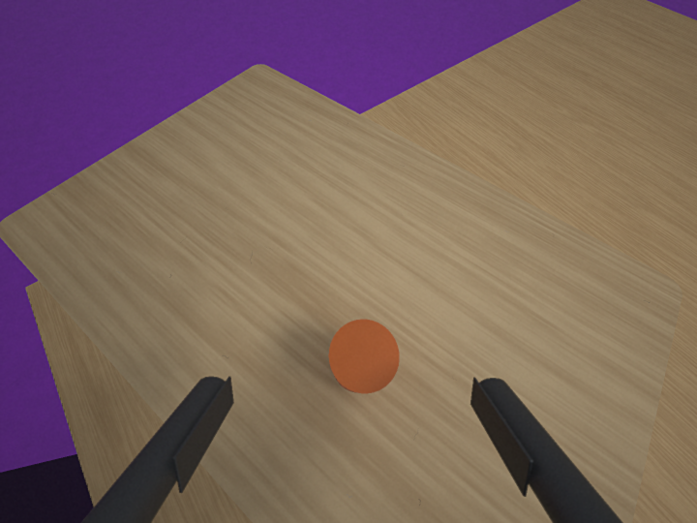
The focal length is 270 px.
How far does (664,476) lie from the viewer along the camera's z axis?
0.182m

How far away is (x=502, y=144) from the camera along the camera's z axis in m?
0.318

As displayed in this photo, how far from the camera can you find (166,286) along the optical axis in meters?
0.232

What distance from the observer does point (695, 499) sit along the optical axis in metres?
0.178

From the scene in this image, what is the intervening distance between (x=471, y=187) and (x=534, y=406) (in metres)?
0.206

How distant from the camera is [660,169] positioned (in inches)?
12.07

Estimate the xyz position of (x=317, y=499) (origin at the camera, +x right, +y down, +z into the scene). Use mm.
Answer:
(-20, 152, 173)

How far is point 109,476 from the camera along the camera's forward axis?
6.91 inches

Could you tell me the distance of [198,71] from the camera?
1.779m

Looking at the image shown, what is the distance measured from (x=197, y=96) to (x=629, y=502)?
86.85 inches

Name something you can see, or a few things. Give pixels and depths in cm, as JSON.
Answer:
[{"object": "cylinder", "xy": [364, 356], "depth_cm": 14.2}]

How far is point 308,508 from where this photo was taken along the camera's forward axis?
17.0 cm

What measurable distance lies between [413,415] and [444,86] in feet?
1.296

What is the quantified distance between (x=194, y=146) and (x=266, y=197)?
0.375 feet

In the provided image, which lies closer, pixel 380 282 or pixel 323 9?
pixel 380 282

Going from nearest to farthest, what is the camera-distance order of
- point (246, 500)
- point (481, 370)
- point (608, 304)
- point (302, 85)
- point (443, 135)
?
1. point (246, 500)
2. point (481, 370)
3. point (608, 304)
4. point (443, 135)
5. point (302, 85)

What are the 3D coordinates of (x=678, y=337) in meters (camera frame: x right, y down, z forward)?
(0.274, 0.063, 0.224)

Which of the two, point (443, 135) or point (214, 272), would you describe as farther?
point (443, 135)
